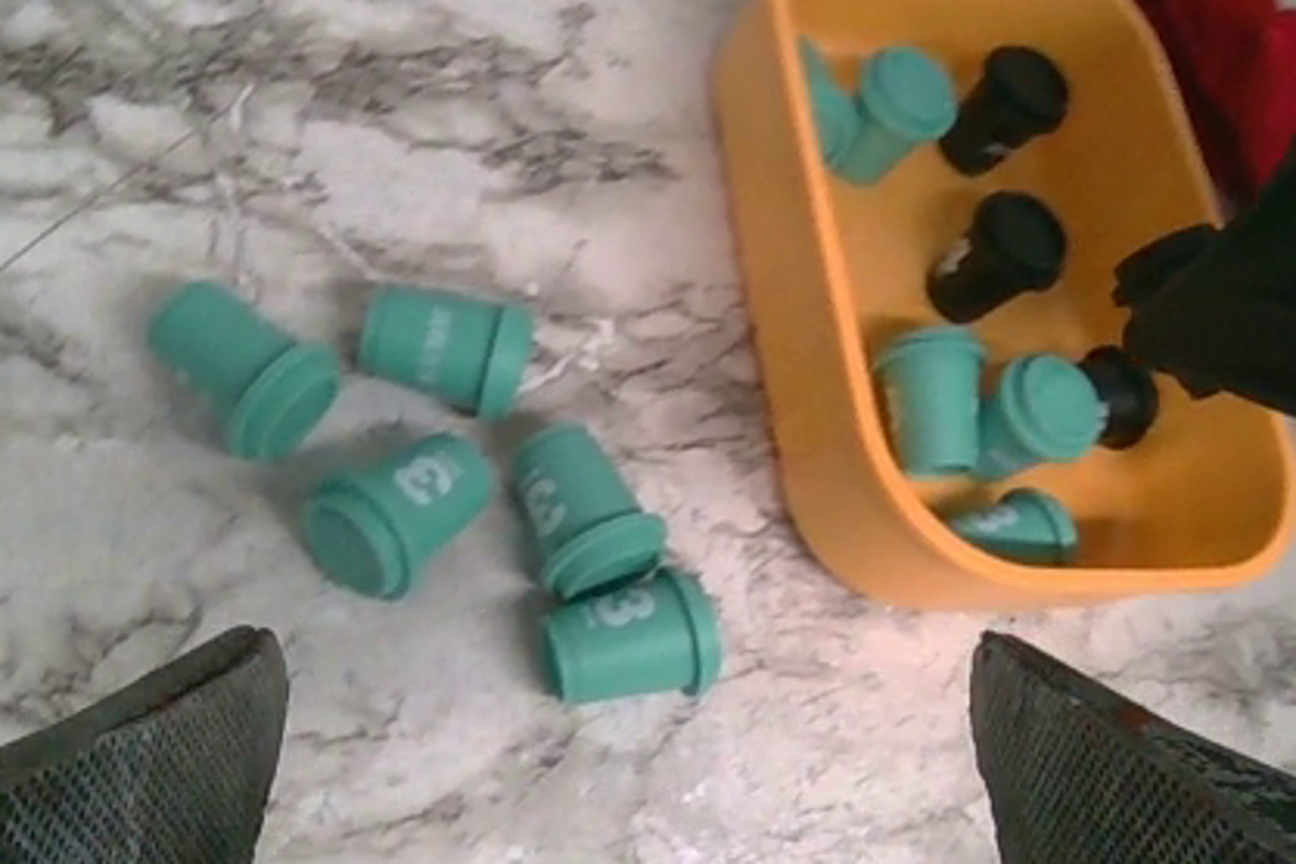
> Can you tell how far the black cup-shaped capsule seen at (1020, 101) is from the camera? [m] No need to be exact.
0.43 m
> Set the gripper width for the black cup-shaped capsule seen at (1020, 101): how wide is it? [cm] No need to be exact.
3 cm
